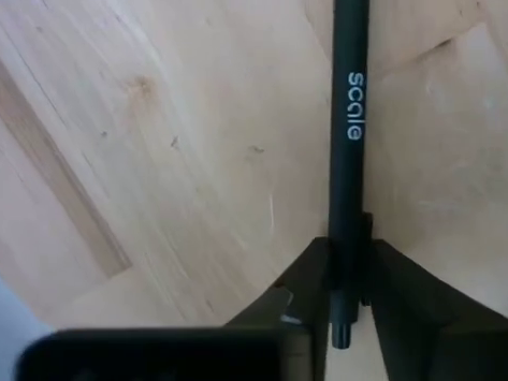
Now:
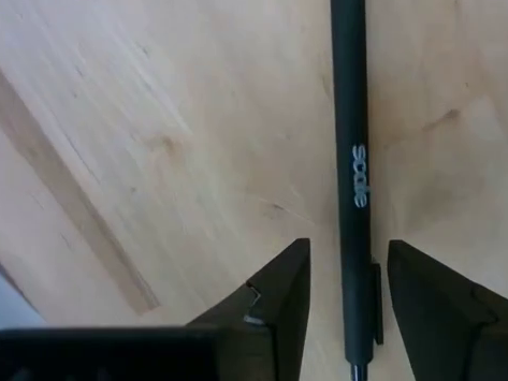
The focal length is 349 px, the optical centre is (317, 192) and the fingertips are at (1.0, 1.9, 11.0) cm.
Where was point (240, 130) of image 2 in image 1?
[217, 61]
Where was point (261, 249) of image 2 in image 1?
[242, 198]
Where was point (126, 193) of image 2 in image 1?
[95, 137]
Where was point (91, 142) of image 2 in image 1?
[53, 76]
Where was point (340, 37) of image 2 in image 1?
out of view
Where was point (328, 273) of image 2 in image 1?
[313, 220]
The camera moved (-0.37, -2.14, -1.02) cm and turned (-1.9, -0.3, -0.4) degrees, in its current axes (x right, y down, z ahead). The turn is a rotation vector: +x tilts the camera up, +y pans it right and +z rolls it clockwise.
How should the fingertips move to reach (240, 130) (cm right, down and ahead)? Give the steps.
Same point in image 1: (217, 61)
Lens distortion: small
Corrected for the turn = (217, 61) rotated by (1.9, 0.3, 0.4) degrees = (219, 47)
Parallax in y = 47 − 130 = -83 px
Pixels from centre = 47 − 192 = -145 px
Depth = (focal length × move down − pixels from centre × move ahead) ÷ parallax = (349 × (-2.14) − (-145) × (-1.02)) ÷ (-83) = (-746.86 − 147.9) ÷ (-83) = -894.76 ÷ (-83) = 10.8 cm
Right of the camera = (x − centre x) × depth ÷ focal length = (240 − 317) × 10.8 ÷ 349 = -2.4 cm
Down from the camera = (y − centre y) × depth ÷ focal length = (130 − 192) × 10.8 ÷ 349 = -1.9 cm
From the fingertips = (right, down, depth) − fingertips = (-2.4, -1.9, 10.8) − (1.0, 1.9, 11.0) = (-3.4, -3.8, -0.2) cm
If I closed now, would that point be between the fingertips? no
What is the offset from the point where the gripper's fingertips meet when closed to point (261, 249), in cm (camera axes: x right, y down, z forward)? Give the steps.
Same point in image 1: (242, 198)
Lens distortion: small
Corrected for the turn = (242, 198) rotated by (1.9, 0.3, 0.4) degrees = (244, 186)
Parallax in y = 186 − 249 = -63 px
Pixels from centre = 186 − 192 = -6 px
Depth = (focal length × move down − pixels from centre × move ahead) ÷ parallax = (349 × (-2.14) − (-6) × (-1.02)) ÷ (-63) = (-746.86 − 6.12) ÷ (-63) = -752.98 ÷ (-63) = 12.0 cm
Right of the camera = (x − centre x) × depth ÷ focal length = (261 − 317) × 12.0 ÷ 349 = -1.9 cm
Down from the camera = (y − centre y) × depth ÷ focal length = (249 − 192) × 12.0 ÷ 349 = 2.0 cm
From the fingertips = (right, down, depth) − fingertips = (-1.9, 2.0, 12.0) − (1.0, 1.9, 11.0) = (-2.9, 0.1, 1.0) cm
If I closed now, would that point be between the fingertips? maybe
